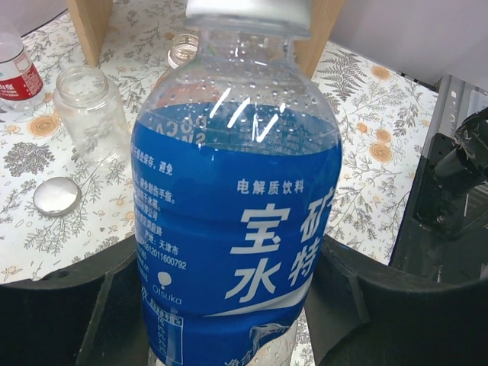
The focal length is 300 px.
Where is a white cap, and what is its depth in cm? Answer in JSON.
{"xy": [293, 11], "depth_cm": 7.2}
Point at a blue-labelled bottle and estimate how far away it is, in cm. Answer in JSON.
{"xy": [236, 140], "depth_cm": 6.4}
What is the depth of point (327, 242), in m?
0.10
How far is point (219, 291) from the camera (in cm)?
7.3
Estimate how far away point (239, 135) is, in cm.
6.5
